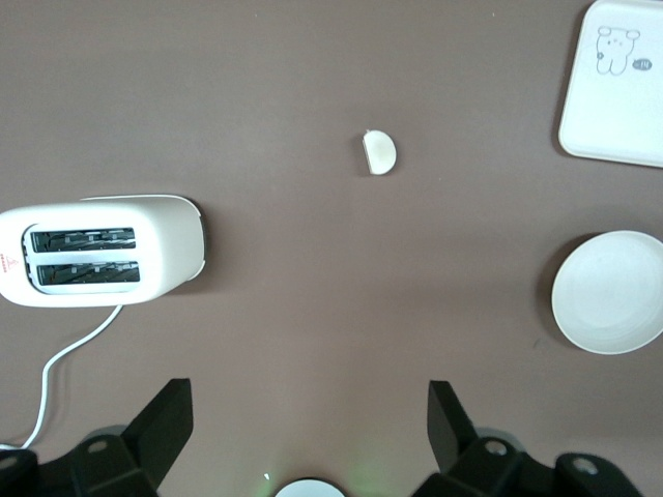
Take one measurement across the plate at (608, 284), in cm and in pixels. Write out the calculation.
Physical size ≈ 19.7 cm
Opposite edges: (607, 233), (607, 353)
Apparent size = 353 − 233 = 120 px
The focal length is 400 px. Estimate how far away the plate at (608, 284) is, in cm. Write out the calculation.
Depth = focal length × physical size ÷ apparent size = 400 × 19.7 ÷ 120 = 65.7 cm
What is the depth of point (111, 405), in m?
0.695
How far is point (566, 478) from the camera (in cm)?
9.3
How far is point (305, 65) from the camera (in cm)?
59.3
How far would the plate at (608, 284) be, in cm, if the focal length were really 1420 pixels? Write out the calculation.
Depth = focal length × physical size ÷ apparent size = 1420 × 19.7 ÷ 120 = 233.1 cm
